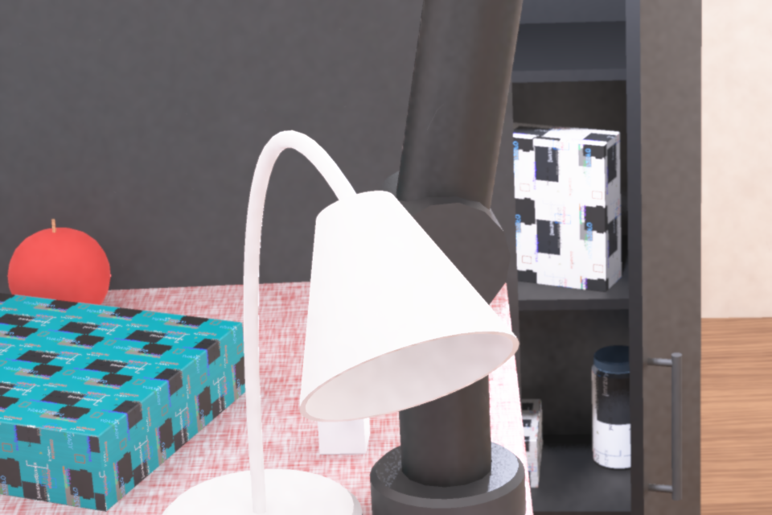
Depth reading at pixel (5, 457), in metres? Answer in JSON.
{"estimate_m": 1.35}
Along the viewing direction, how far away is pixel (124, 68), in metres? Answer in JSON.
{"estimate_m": 1.64}
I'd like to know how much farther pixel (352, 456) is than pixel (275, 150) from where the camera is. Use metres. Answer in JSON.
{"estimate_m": 0.27}
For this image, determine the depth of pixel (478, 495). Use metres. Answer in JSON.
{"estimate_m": 1.25}
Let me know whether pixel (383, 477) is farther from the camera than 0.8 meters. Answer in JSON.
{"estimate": true}
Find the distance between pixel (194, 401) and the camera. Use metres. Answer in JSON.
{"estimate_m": 1.43}
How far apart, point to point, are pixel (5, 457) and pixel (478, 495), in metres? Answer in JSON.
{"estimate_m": 0.32}
